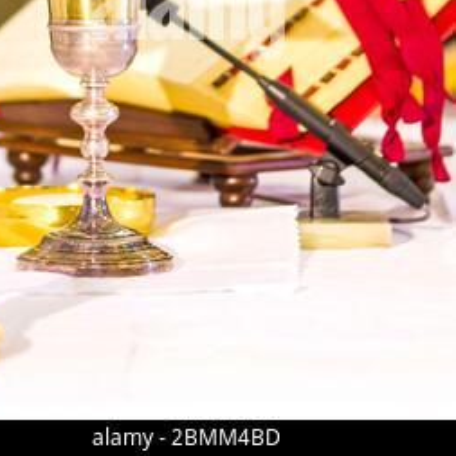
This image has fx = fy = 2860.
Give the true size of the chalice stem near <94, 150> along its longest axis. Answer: It measures roughly 0.11m.
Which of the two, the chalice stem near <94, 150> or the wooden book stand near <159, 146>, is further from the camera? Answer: The more distant is the wooden book stand.
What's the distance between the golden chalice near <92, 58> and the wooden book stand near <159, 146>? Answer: Roughly 0.38m.
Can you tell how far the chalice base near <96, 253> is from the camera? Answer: Estimated at 2.04m.
